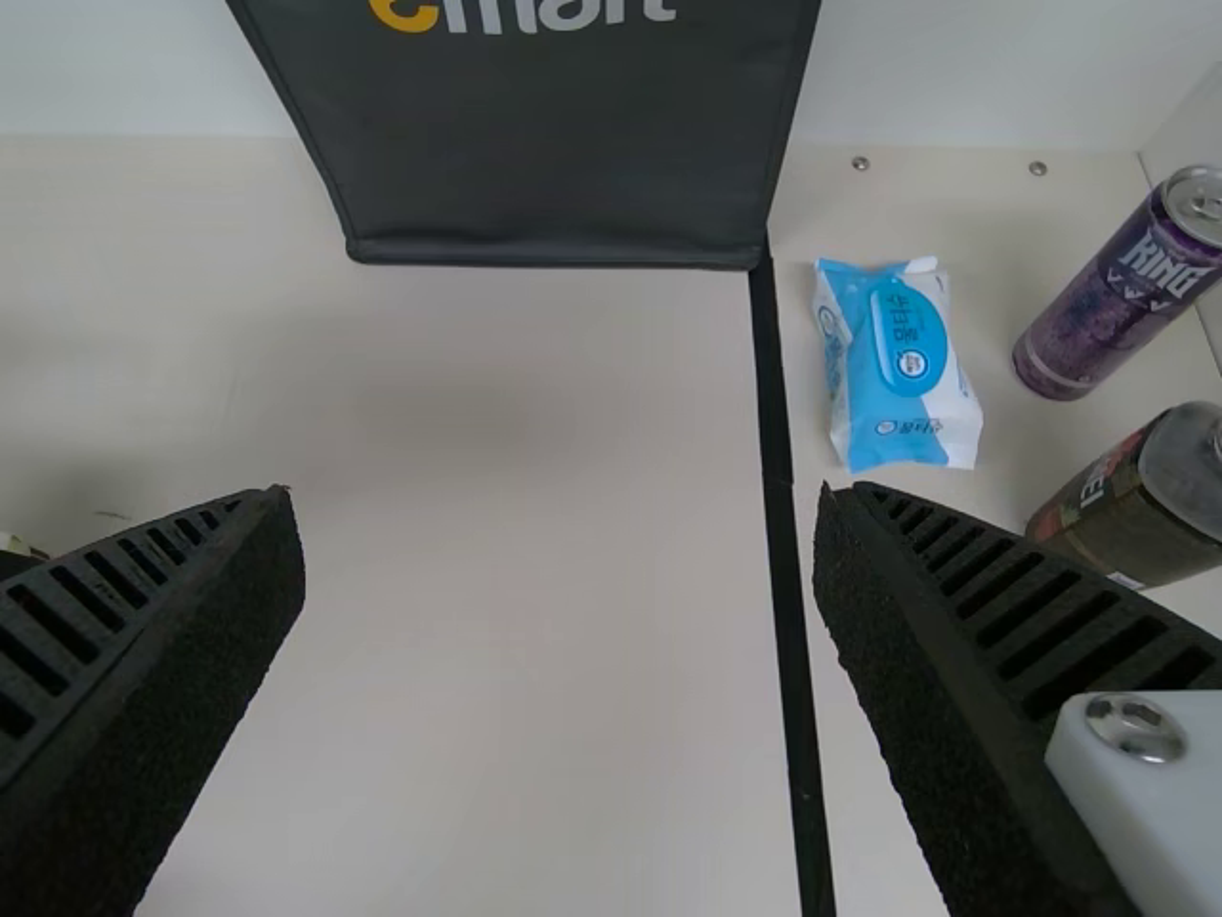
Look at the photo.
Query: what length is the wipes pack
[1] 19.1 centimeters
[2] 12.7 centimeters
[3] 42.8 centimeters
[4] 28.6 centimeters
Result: 2
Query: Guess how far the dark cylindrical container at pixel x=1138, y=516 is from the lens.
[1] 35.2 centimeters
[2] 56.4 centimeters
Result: 1
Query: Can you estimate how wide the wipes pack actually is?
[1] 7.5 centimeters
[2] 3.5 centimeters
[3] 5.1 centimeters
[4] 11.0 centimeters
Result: 1
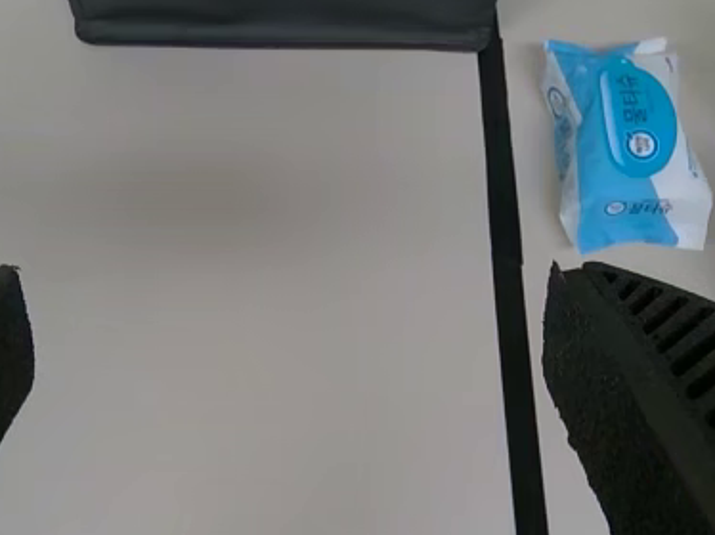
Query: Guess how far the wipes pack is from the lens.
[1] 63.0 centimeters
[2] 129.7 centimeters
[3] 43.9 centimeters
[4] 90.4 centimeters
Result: 3
